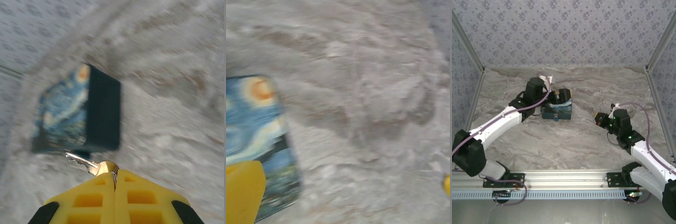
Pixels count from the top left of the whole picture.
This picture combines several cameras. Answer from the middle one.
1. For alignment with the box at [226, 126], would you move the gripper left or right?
Left
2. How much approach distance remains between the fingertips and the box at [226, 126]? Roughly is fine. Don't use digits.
Four inches
